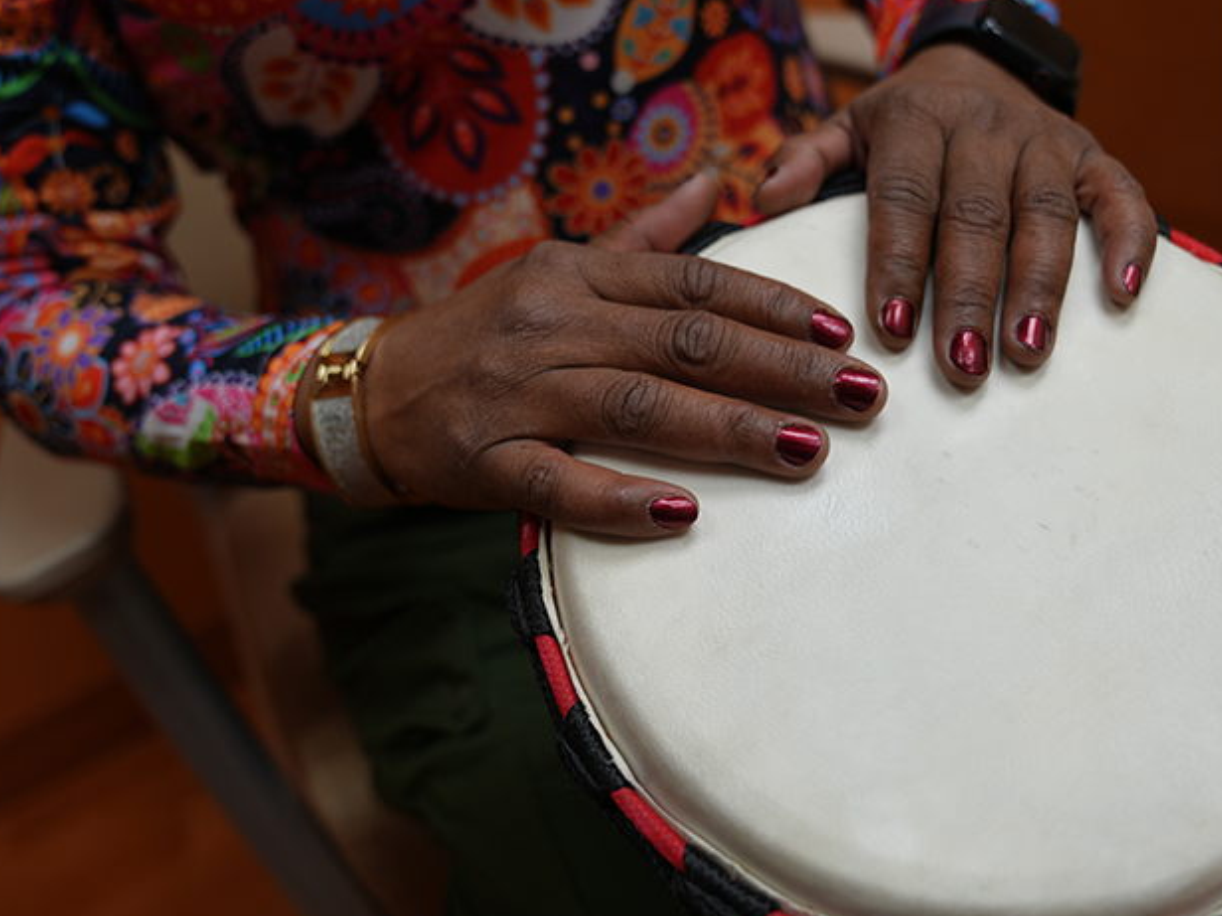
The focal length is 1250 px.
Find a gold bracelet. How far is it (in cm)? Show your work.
Position in the image: (348, 418)
Opposite edges: (340, 330), (360, 505)
Size in pixels = √((360 - 340)² + (505 - 330)²) = 176 px
Real size ≈ 6.8 cm
Depth = focal length × real size / size in pixels = 1250 × 6.8 / 176 = 48.3 cm
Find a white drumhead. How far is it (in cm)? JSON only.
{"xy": [1018, 626], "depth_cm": 36.9}
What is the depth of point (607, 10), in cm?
56.1
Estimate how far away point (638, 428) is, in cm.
40.7
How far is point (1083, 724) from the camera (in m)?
0.353
